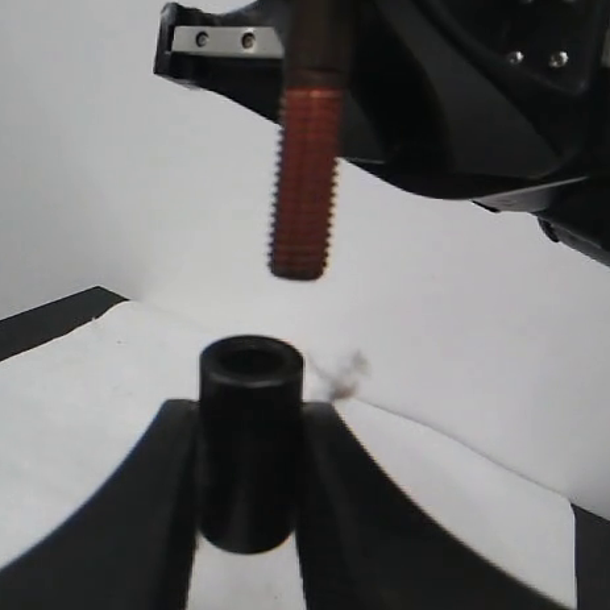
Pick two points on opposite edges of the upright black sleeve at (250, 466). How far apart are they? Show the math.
Real size ≈ 3.6 cm
Opposite edges: (250, 335), (250, 554)
Apparent size = 554 − 335 = 219 px
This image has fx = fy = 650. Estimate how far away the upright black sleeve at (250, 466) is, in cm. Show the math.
Depth = focal length × real size ÷ apparent size = 650 × 3.6 ÷ 219 = 10.7 cm
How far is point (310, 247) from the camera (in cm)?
8.9
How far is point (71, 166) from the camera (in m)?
0.926
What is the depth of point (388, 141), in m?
0.147
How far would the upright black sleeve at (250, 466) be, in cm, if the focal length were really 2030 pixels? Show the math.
Depth = focal length × real size ÷ apparent size = 2030 × 3.6 ÷ 219 = 33.4 cm
